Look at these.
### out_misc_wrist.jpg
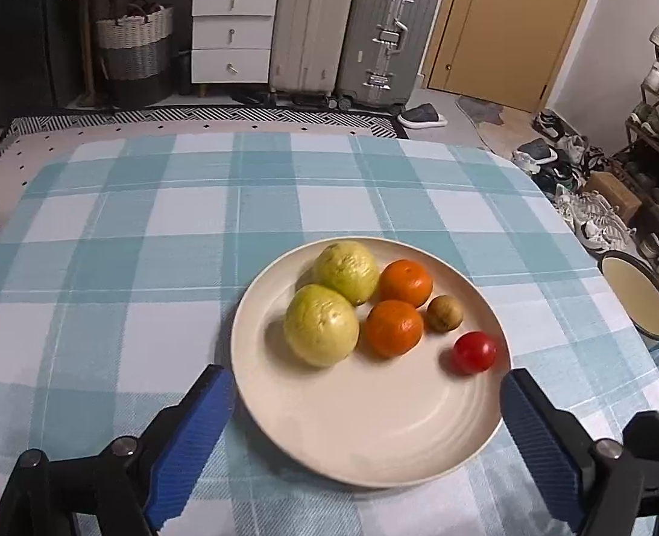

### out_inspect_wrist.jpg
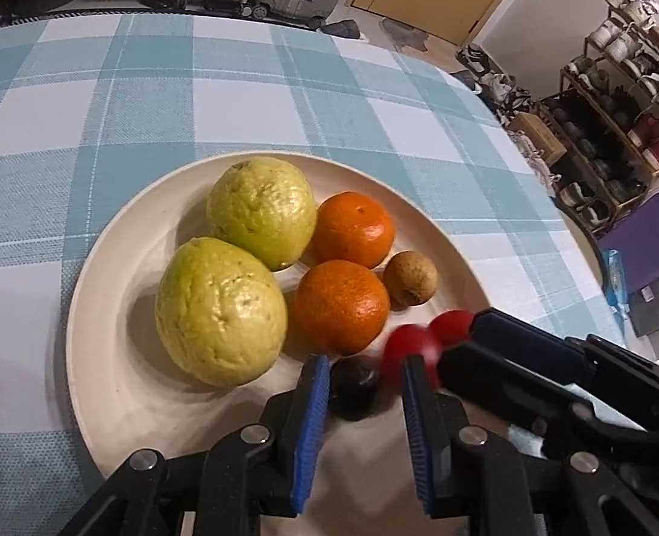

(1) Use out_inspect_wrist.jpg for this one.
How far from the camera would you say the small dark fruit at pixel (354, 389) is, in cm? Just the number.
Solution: 14.2
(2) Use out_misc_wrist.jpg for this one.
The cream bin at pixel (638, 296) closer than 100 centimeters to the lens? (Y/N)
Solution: Y
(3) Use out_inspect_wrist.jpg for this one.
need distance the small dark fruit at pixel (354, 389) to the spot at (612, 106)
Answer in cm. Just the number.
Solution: 164.6
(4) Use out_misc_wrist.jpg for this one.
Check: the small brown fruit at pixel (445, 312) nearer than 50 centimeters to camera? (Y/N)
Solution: Y
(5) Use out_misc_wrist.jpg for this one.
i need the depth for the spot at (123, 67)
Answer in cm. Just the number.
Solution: 122.4
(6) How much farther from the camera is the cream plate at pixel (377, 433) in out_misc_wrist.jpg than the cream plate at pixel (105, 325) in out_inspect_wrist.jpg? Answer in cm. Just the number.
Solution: 9.7
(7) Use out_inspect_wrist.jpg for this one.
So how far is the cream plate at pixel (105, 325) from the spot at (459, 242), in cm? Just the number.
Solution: 21.6
